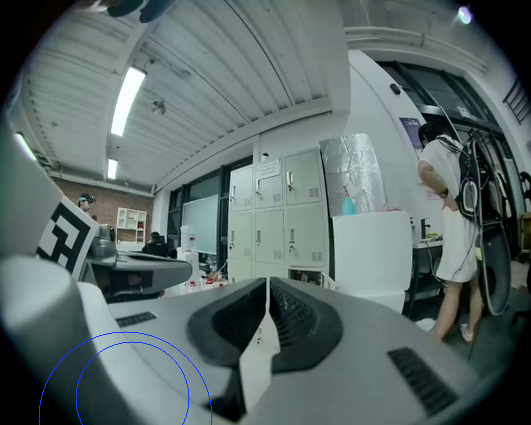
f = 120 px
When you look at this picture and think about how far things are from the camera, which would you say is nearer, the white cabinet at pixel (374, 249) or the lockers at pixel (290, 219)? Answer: white cabinet
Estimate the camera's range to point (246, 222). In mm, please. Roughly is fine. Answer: 1095
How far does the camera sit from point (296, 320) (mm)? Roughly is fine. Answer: 69
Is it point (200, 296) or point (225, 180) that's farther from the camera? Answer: point (225, 180)
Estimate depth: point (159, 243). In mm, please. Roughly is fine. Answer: 2381
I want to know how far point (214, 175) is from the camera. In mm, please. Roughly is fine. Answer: 2609
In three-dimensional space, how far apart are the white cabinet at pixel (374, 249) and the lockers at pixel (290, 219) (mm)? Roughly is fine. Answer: 587
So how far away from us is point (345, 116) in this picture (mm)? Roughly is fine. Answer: 1190
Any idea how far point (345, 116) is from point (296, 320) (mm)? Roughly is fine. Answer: 1976
